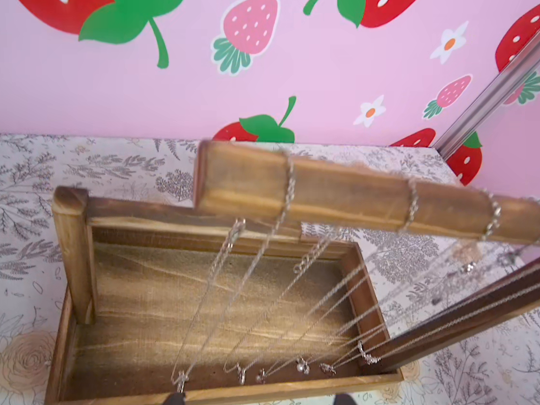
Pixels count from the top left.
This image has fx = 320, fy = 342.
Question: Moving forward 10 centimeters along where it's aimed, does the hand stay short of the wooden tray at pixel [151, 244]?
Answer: yep

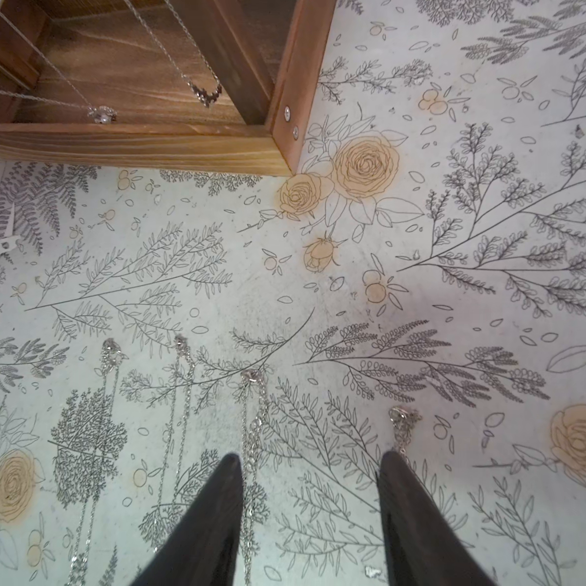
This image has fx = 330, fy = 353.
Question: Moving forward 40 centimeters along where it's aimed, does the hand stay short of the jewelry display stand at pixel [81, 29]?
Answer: nope

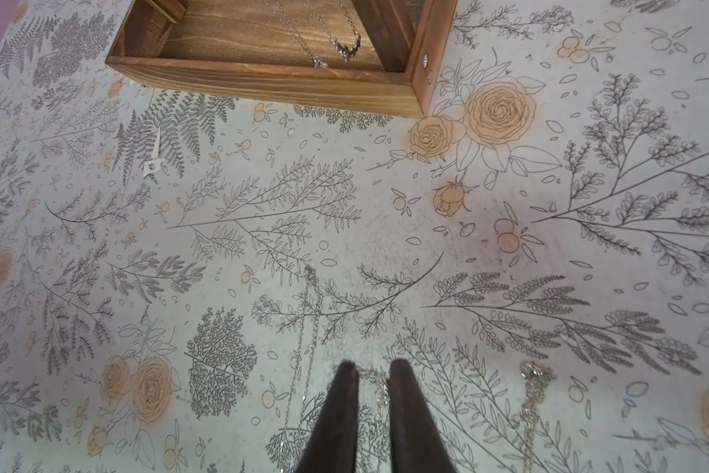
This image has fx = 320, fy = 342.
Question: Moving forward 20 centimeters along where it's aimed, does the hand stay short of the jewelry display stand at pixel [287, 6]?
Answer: yep

